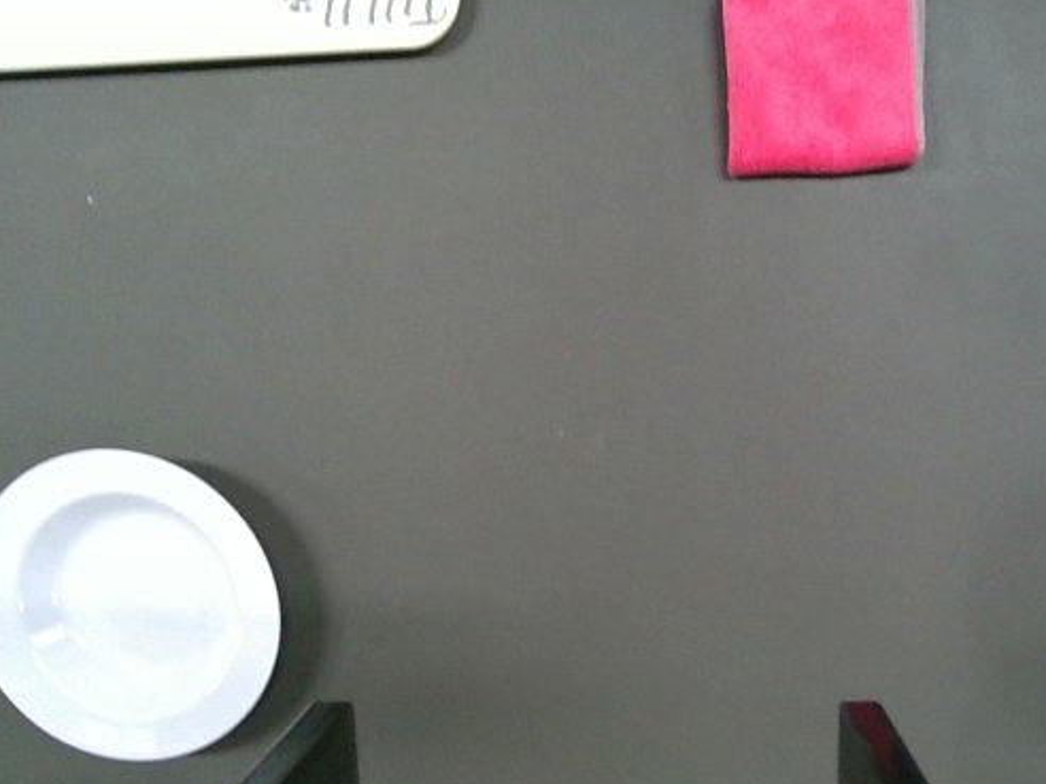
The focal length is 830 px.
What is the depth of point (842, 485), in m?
0.551
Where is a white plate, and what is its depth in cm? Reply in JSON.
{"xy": [120, 604], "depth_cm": 58.1}
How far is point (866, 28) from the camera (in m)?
0.494
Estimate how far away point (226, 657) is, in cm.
57.1
